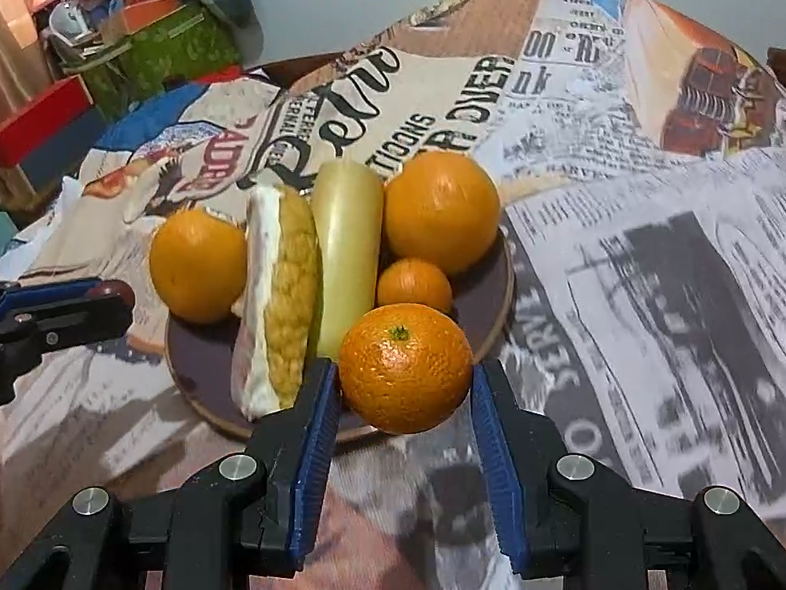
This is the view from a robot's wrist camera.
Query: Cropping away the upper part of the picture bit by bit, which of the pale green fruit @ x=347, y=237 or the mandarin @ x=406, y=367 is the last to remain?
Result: the mandarin
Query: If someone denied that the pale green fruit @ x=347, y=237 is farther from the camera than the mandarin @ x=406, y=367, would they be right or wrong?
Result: wrong
